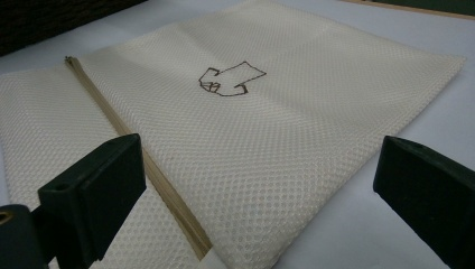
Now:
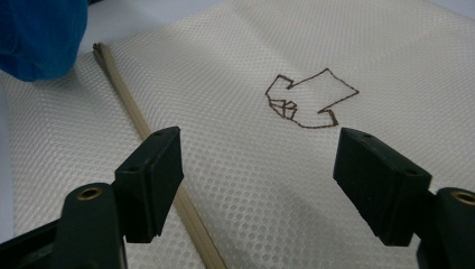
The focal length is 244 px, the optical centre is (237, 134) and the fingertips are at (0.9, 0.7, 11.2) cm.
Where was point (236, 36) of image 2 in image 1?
[180, 46]
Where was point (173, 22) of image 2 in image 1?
[131, 40]
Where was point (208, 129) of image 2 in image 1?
[157, 104]
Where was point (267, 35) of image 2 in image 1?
[202, 43]
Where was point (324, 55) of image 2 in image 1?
[244, 53]
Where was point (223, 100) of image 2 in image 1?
[167, 86]
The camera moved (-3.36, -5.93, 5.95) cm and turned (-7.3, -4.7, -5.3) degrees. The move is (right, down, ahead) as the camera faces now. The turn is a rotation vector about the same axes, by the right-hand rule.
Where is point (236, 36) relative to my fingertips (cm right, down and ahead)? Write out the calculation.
Match in image 1: (180, 46)
Lens distortion: small
Without the rotation = (180, 46) rotated by (7.3, 4.7, 5.3) degrees = (208, 6)
Shift in y = 6 − 36 = -30 px
Pixels from centre = 6 − 134 = -128 px
Depth = (focal length × move down − pixels from centre × move ahead) / shift = (244 × (-5.93) − (-128) × 5.95) / (-30) = (-1446.92 − (-761.6)) / (-30) = -685.32 / (-30) = 22.8 cm
Right of the camera = (x − centre x) × depth / focal length = (236 − 237) × 22.8 / 244 = -0.1 cm
Down from the camera = (y − centre y) × depth / focal length = (36 − 134) × 22.8 / 244 = -9.2 cm
From the fingertips = (right, down, depth) − fingertips = (-0.1, -9.2, 22.8) − (0.9, 0.7, 11.2) = (-1.0, -9.9, 11.6) cm
Between the fingers? no
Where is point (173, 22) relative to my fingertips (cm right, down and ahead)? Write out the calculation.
Match in image 1: (131, 40)
Lens distortion: small
Without the rotation = (131, 40) rotated by (7.3, 4.7, 5.3) degrees = (159, -3)
Shift in y = -3 − 22 = -25 px
Pixels from centre = -3 − 134 = -137 px
Depth = (focal length × move down − pixels from centre × move ahead) / shift = (244 × (-5.93) − (-137) × 5.95) / (-25) = (-1446.92 − (-815.15)) / (-25) = -631.77 / (-25) = 25.3 cm
Right of the camera = (x − centre x) × depth / focal length = (173 − 237) × 25.3 / 244 = -6.6 cm
Down from the camera = (y − centre y) × depth / focal length = (22 − 134) × 25.3 / 244 = -11.6 cm
From the fingertips = (right, down, depth) − fingertips = (-6.6, -11.6, 25.3) − (0.9, 0.7, 11.2) = (-7.5, -12.3, 14.1) cm
Between the fingers? no
